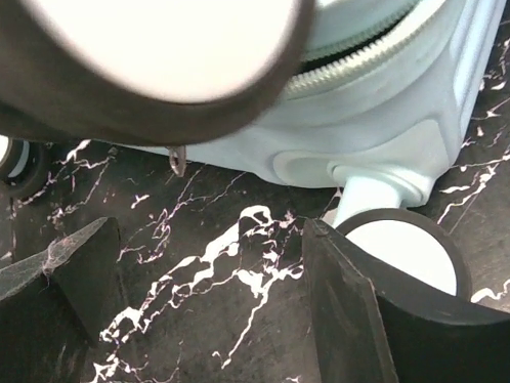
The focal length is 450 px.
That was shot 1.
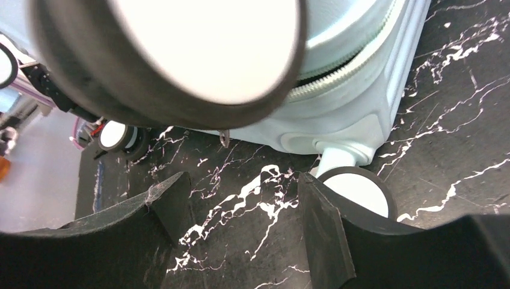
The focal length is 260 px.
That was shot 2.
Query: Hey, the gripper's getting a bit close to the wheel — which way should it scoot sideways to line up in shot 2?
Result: Right
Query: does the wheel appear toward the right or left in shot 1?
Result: Right
